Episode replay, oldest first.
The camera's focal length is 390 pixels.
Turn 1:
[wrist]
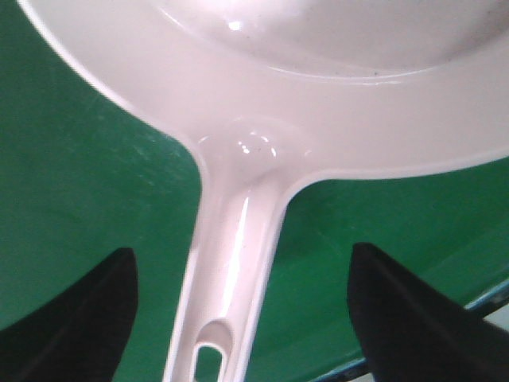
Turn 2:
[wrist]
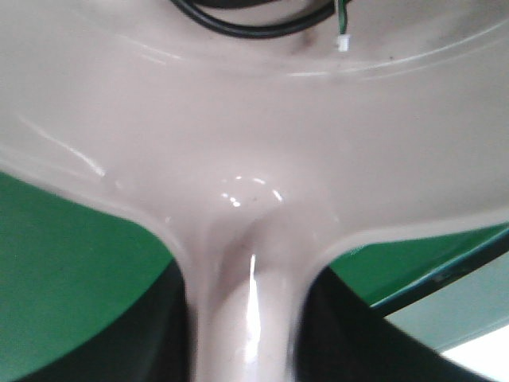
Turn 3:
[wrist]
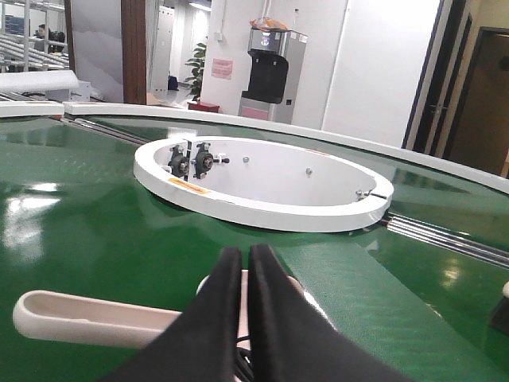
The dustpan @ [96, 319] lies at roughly 266 millimeters from the camera.
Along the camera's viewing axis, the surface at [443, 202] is 1006 millimeters out.
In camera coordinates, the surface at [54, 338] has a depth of 248 millimeters.
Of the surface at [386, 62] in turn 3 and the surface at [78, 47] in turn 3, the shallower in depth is the surface at [78, 47] in turn 3.
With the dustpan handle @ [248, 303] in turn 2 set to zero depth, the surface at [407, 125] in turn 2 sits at 31 millimeters.
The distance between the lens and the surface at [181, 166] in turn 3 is 997 millimeters.
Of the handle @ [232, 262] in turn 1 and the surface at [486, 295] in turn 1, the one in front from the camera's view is the handle @ [232, 262] in turn 1.
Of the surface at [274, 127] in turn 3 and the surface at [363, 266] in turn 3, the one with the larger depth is the surface at [274, 127] in turn 3.
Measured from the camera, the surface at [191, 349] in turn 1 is 152 millimeters away.
